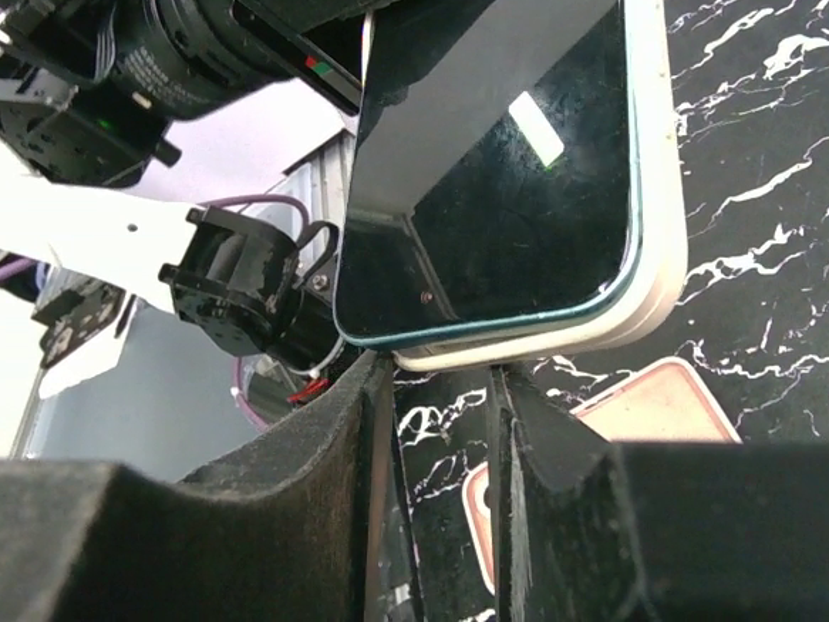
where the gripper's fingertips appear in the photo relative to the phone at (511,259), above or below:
below
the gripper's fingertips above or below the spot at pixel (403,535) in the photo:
above
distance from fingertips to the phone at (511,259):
4.6 centimeters
